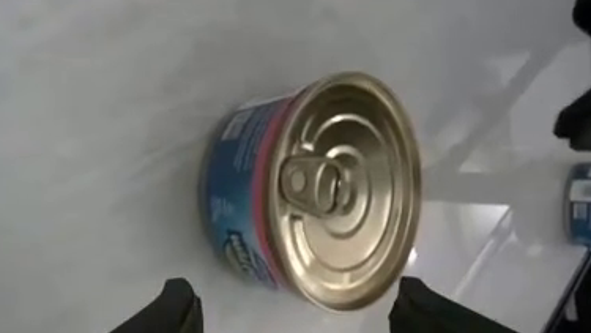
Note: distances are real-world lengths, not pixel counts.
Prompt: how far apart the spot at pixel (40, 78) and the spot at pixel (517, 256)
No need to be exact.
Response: 374 millimetres.

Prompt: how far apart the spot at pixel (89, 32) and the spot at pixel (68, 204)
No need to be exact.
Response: 54 millimetres.

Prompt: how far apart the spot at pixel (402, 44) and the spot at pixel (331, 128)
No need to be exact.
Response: 123 millimetres.

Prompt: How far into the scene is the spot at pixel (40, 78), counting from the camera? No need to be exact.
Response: 146 millimetres.

